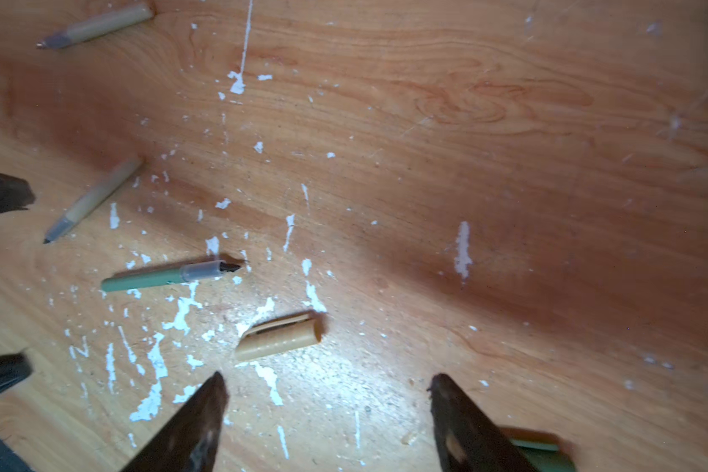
Q1. With 12 o'clock as straight ahead, which is closer to the direction of the green cap at pixel 547,461 for a viewer in front of the camera looking back at it: 3 o'clock or 9 o'clock? Return JSON.
A1. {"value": "9 o'clock"}

Q2. Is the beige pen cap at pixel 279,337's pixel column index in the image higher than the green cap at pixel 547,461's? Return JSON.
A2. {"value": "no"}

